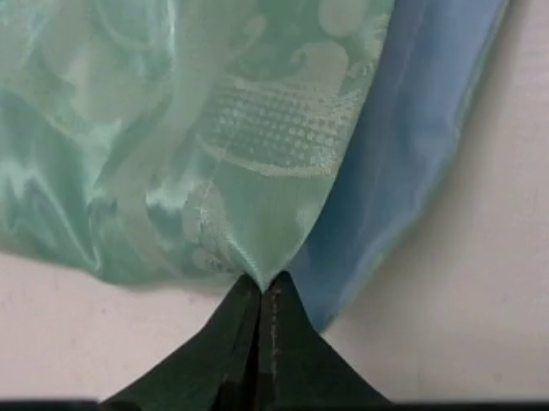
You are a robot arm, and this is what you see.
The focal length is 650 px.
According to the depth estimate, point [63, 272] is 0.278 m from the camera.
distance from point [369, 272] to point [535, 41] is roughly 0.078 m
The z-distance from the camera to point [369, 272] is 0.183 m.
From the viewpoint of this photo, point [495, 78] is 0.182 m away.
